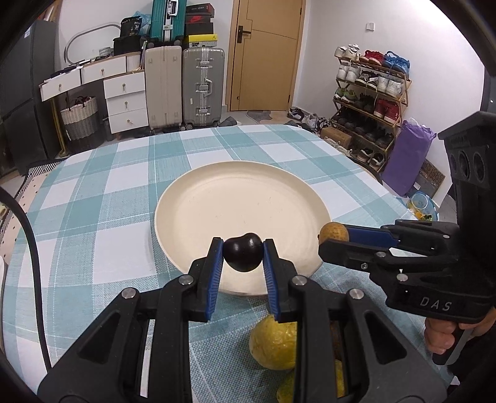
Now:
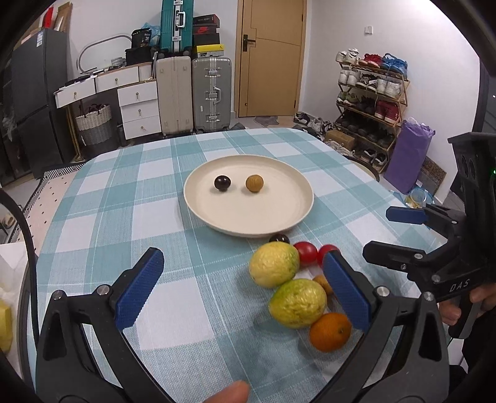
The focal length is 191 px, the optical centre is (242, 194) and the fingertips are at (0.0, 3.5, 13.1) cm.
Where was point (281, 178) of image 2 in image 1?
[285, 192]
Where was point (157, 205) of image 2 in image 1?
[124, 231]
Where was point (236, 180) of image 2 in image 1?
[228, 198]
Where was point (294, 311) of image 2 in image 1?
out of view
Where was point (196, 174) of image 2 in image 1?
[173, 189]
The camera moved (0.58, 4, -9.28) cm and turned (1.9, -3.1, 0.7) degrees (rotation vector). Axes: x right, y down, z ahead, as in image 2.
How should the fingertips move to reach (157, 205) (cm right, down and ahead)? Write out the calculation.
In image 1: (124, 231)
Lens distortion: too large to triangulate
Estimated depth: about 31.3 cm
Right of the camera: about -15.1 cm
Down from the camera: about 2.0 cm
Offset = (right, down, depth) - fingertips = (-15.1, 2.0, 31.3) - (0.0, 3.5, 13.1) = (-15.1, -1.5, 18.2) cm
Between the fingers? no
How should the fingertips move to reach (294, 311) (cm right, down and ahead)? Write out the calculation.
In image 1: out of view, so can't triangulate
Estimated depth: about 14.4 cm
Right of the camera: about 4.7 cm
Down from the camera: about 10.5 cm
Offset = (right, down, depth) - fingertips = (4.7, 10.5, 14.4) - (0.0, 3.5, 13.1) = (4.7, 7.0, 1.3) cm
Between the fingers? no
